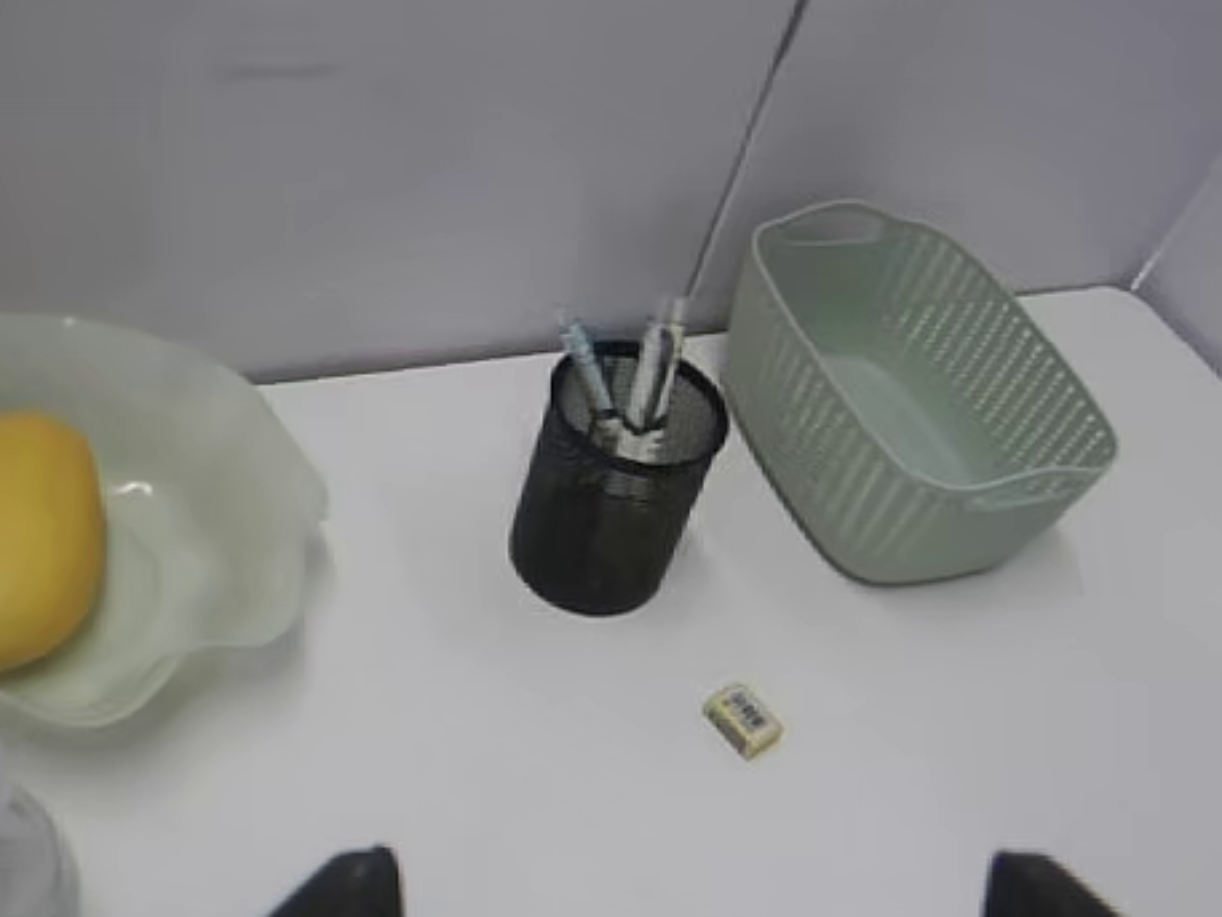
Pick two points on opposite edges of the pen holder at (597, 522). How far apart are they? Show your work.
True size ≈ 7.3 cm
Opposite edges: (529, 461), (690, 503)
Apparent size = √((690 - 529)² + (503 - 461)²) = 166 px
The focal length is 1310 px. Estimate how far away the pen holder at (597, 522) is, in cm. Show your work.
Distance from the camera = focal length · true size / apparent size = 1310 · 7.3 / 166 = 57.6 cm
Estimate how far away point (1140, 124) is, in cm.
82.0
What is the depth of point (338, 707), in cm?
54.7
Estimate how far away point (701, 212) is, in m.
0.714
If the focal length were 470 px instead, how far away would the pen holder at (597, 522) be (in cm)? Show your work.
Distance from the camera = focal length · true size / apparent size = 470 · 7.3 / 166 = 20.7 cm
